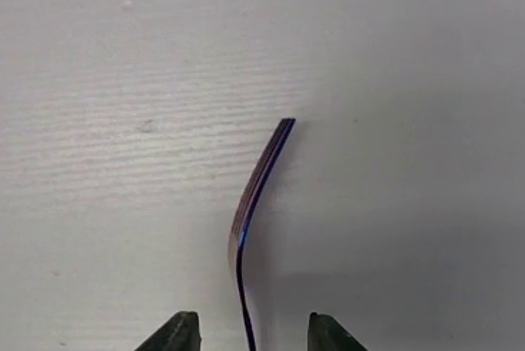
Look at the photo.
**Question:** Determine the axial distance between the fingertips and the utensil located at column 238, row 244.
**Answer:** 4.1 cm

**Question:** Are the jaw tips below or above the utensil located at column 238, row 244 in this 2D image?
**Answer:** below

